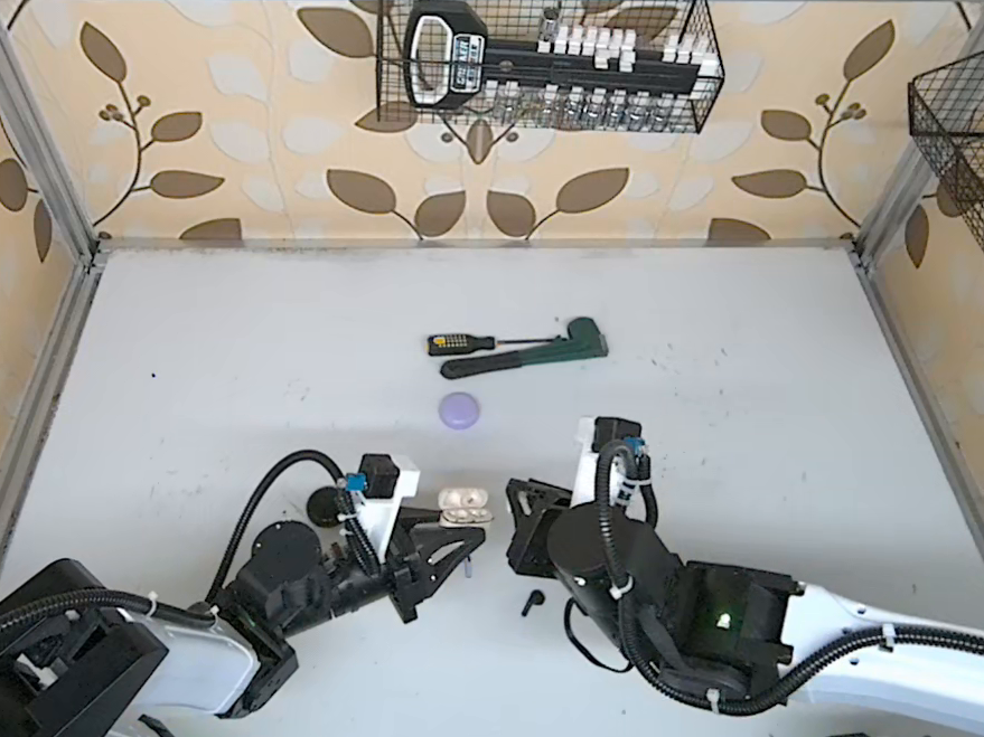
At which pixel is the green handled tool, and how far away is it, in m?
(474, 355), 1.091 m
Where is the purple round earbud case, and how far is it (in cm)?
(459, 409), 104.0 cm
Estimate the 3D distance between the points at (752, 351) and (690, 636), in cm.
63.3
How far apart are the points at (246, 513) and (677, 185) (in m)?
0.768
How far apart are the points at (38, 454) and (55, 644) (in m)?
0.577
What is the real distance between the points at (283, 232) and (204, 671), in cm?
76.6
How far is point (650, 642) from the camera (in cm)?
55.5
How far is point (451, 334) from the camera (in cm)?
109.1
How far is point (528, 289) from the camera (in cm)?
124.3
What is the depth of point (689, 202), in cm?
120.4
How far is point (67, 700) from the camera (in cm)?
45.5
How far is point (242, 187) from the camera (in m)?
1.186
